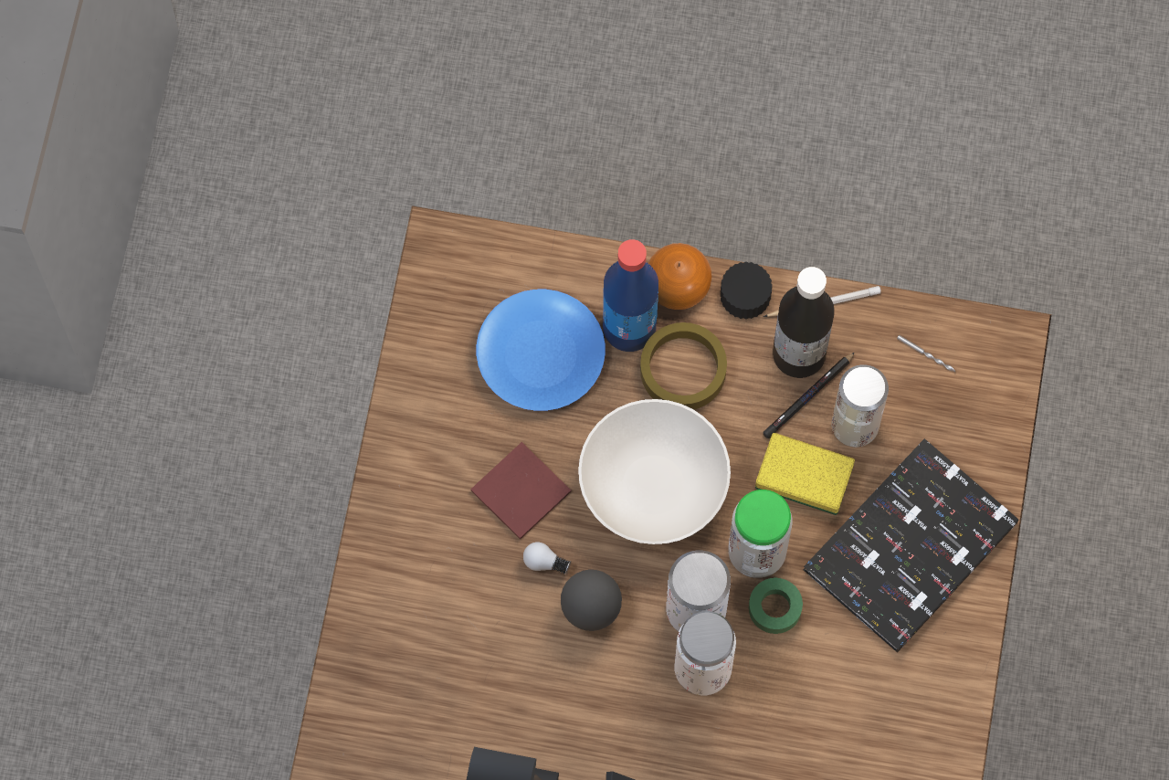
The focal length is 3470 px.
* **distance the bottle at 630,299 to the bowl at 654,471 (metres):** 0.2
* **closer one (the pencil at 807,395, the surface at 578,25):** pencil at 807,395
* **est. distance the surface at 26,598 to the jar at 760,533 (metres):** 1.4
* **camera depth of the bowl at 654,471 (metres):** 3.8
* **the jar at 760,533 vs the surface at 26,598 nearer camera:** jar at 760,533
* **depth reading for the bottle at 630,299 (metres):** 3.7
